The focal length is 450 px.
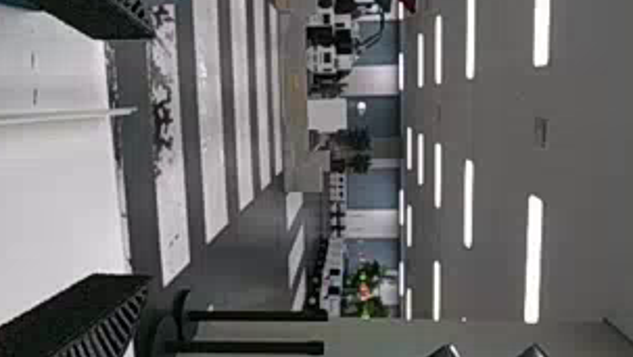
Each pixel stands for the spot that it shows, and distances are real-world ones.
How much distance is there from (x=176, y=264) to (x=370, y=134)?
11002mm

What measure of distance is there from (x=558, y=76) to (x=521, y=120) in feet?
2.815

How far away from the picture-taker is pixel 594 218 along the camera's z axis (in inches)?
121.46

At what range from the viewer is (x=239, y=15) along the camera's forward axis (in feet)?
13.387

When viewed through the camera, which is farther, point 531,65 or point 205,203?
point 531,65

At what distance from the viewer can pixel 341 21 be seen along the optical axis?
30.920ft

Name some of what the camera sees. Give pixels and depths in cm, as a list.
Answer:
- striped floor (205, 97): 319.1 cm

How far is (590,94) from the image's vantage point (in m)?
3.097

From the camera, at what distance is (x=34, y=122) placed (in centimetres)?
45.4

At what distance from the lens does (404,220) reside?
12.919m

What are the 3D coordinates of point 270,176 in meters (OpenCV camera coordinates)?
(-0.563, -0.031, 5.560)

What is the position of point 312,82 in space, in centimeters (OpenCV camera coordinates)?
(-9.2, -206.3, 961.0)

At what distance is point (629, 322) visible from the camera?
2.719 m

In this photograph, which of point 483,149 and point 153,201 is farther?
point 483,149

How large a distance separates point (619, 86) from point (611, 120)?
21.7 cm

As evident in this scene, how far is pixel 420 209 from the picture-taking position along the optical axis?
34.114ft

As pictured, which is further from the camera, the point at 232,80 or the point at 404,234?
the point at 404,234

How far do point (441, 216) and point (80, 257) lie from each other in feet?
26.487
